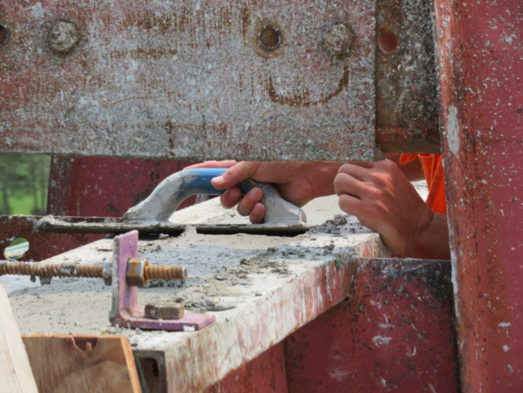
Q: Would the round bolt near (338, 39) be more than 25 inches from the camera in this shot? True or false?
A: true
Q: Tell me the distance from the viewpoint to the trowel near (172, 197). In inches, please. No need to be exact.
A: 48 inches
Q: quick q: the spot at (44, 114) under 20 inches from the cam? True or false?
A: false
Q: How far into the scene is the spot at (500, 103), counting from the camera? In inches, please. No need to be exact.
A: 37 inches
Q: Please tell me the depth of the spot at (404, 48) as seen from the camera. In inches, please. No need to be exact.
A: 38 inches
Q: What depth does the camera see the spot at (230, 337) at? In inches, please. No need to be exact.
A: 33 inches
